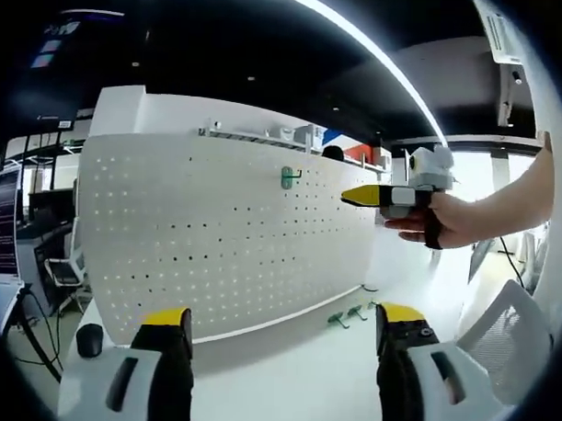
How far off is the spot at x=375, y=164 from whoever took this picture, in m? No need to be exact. Around 4.36 m.
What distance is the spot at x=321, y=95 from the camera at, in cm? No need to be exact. Maybe 278 cm.
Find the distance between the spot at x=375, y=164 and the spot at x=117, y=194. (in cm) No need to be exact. It's about 503 cm.
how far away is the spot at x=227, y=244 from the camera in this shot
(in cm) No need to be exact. 32 cm from the camera.
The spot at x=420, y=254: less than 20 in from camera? No.
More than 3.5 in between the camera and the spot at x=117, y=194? Yes.
